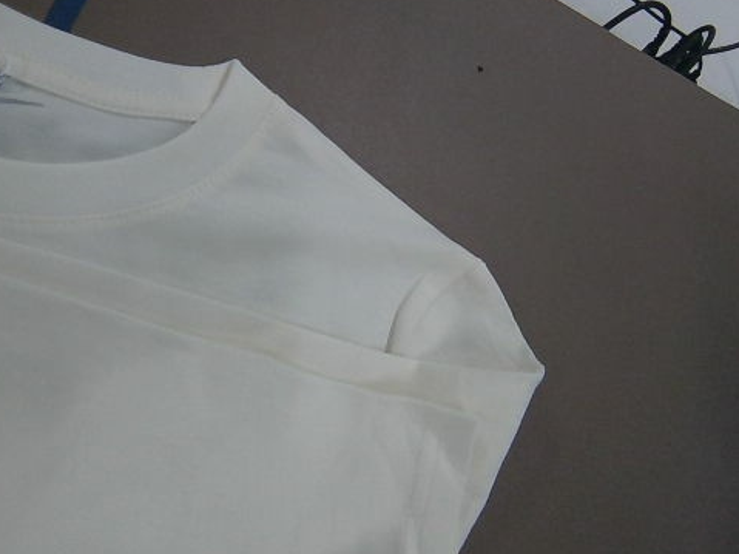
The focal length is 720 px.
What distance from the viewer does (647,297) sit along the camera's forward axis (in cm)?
37.8

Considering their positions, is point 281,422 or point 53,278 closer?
point 53,278

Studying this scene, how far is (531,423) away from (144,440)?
0.166 m

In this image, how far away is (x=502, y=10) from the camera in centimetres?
39.1

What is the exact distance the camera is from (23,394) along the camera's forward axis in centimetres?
22.7

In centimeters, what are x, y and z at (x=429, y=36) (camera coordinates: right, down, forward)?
(3.0, -12.1, 35.9)

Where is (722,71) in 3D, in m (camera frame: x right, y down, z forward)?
(0.328, -0.191, 0.668)

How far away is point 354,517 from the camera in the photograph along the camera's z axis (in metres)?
0.268

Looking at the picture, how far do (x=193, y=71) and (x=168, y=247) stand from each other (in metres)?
0.077

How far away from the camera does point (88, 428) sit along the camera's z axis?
23.3 cm

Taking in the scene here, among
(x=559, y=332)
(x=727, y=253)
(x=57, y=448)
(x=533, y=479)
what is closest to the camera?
(x=57, y=448)

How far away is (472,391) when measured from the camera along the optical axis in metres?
0.309

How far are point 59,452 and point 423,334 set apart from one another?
0.148m

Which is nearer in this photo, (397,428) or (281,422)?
(281,422)

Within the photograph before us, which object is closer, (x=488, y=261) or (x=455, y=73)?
(x=488, y=261)

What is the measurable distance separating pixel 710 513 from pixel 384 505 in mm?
179

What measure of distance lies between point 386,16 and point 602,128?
140mm

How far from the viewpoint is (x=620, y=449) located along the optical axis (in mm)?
339

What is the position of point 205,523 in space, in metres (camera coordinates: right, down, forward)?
(-0.055, 0.083, 0.243)

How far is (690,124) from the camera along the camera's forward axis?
44.2 centimetres

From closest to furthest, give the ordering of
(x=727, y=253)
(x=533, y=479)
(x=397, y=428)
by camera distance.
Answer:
(x=397, y=428), (x=533, y=479), (x=727, y=253)

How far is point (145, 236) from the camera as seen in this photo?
0.853 feet

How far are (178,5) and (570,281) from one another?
22.1cm
